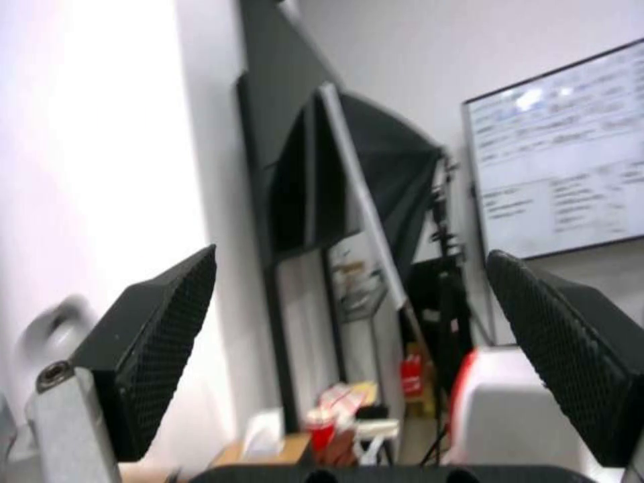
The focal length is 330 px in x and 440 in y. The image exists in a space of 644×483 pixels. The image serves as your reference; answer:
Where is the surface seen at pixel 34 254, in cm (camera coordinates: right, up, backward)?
(-94.5, -3.0, -105.7)

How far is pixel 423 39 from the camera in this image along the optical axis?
236.5cm

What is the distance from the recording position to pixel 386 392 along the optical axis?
1.926m

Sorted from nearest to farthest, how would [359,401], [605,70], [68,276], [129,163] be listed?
[129,163] < [68,276] < [359,401] < [605,70]

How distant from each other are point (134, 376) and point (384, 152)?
122.3 cm

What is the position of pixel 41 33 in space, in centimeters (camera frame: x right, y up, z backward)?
(-85.4, 48.0, -98.2)

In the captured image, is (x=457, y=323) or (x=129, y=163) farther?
(x=457, y=323)

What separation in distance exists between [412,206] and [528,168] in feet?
4.404

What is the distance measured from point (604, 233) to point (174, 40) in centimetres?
245.6

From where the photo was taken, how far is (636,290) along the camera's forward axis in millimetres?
2086

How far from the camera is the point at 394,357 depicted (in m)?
2.305

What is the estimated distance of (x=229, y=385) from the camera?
84.9 cm

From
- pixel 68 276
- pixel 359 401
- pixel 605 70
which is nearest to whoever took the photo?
pixel 68 276

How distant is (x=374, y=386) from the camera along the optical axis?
133.5 centimetres

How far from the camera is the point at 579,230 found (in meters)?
2.028

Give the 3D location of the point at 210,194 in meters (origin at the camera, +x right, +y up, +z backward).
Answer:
(-0.301, 0.096, -0.874)

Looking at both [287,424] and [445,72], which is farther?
[445,72]

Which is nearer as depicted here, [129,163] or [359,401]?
[129,163]

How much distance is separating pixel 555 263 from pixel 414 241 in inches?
63.43

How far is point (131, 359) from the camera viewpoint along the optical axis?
0.250 feet

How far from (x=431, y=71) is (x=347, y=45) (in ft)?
2.218

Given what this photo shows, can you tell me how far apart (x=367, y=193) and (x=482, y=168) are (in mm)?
1385

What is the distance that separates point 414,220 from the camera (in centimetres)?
123.6
